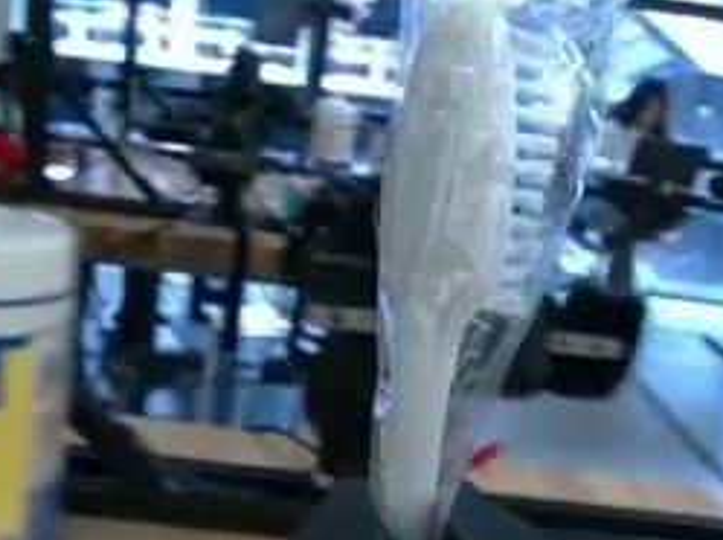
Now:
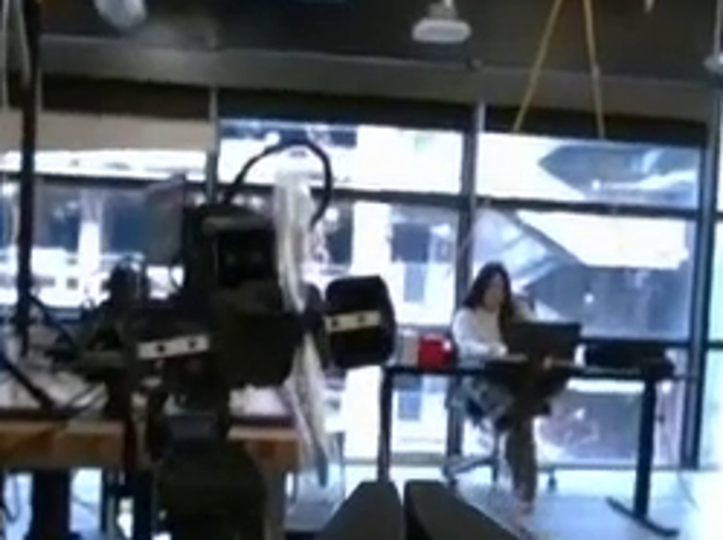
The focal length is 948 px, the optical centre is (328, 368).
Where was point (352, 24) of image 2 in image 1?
out of view
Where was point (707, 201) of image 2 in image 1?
out of view
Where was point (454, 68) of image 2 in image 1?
out of view
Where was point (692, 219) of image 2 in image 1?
out of view
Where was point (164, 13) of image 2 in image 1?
out of view
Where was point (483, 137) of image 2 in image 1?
out of view
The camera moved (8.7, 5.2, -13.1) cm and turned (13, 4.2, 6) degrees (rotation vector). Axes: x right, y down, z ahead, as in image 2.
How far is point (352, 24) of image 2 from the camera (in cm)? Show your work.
In image 1: out of view, so can't triangulate
Depth by eye ≈ 451.8 cm
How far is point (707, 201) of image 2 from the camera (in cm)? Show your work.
In image 1: out of view, so can't triangulate
Depth by eye ≈ 478.8 cm
